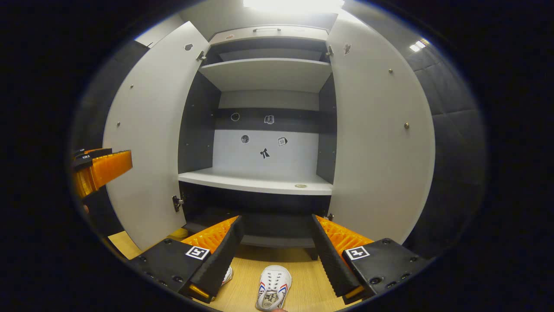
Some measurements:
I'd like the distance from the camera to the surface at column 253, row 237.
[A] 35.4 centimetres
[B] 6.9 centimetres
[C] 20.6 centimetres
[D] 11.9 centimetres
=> [A]
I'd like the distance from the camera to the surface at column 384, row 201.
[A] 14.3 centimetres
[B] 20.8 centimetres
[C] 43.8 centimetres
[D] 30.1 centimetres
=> [A]
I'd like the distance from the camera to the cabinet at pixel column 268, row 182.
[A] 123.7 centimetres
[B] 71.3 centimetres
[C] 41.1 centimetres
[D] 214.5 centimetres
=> [C]
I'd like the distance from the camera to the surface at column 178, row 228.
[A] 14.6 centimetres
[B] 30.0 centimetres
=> [B]
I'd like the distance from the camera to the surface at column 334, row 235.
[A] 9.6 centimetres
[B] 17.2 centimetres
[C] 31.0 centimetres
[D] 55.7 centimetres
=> [A]
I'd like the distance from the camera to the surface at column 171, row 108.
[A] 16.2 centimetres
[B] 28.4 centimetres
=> [B]
